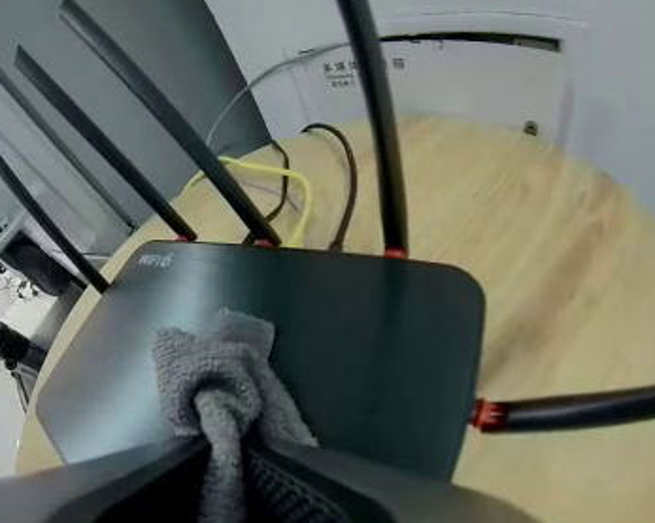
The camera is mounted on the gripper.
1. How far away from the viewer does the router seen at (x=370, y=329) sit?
It's about 0.125 metres away.
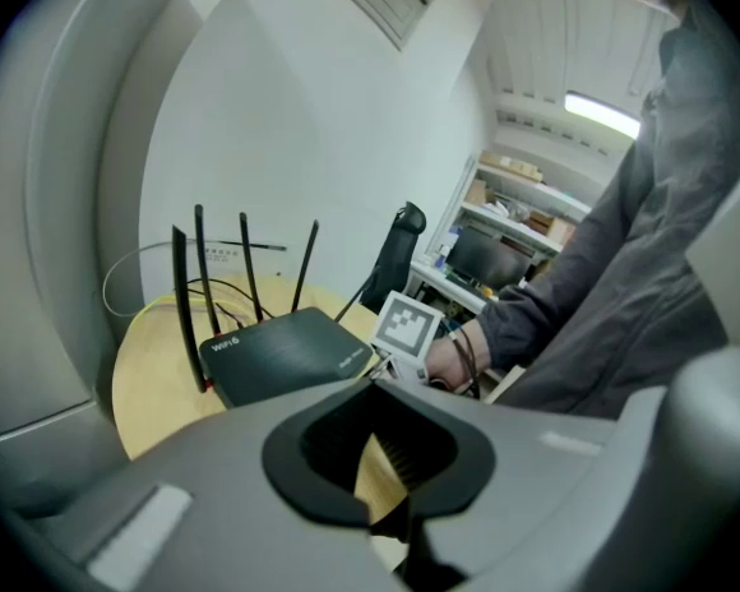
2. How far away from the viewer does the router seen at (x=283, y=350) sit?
It's about 0.279 metres away.
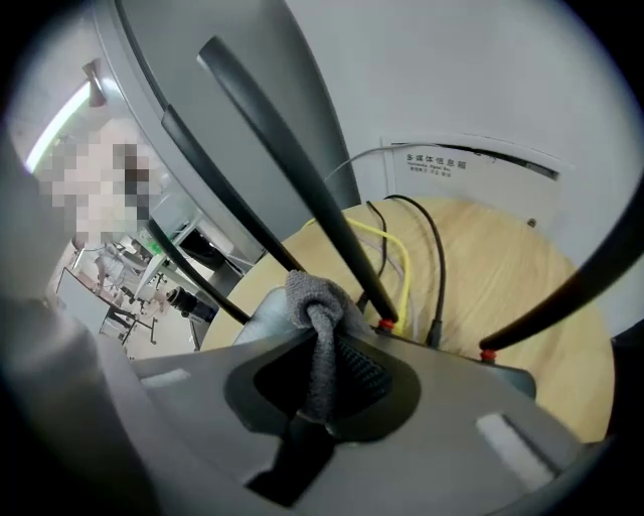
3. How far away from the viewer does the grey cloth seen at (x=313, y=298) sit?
It's about 0.110 metres away.
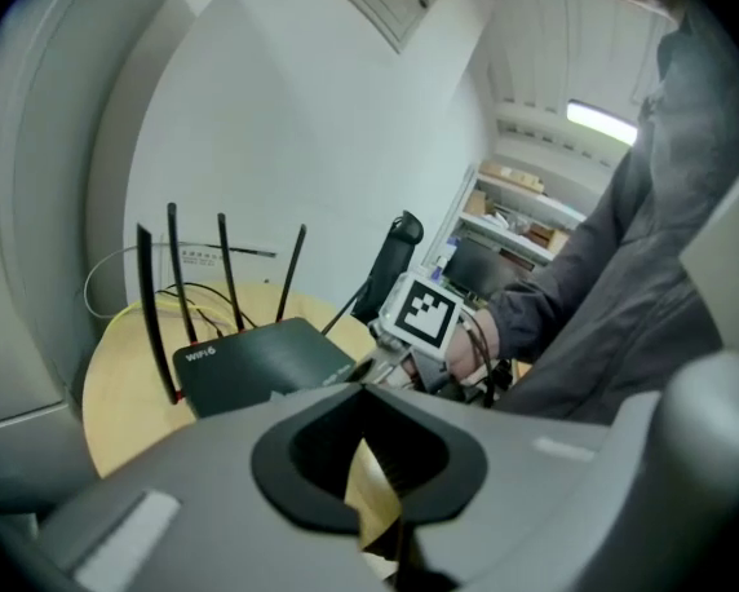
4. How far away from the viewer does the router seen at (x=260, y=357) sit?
It's about 0.253 metres away.
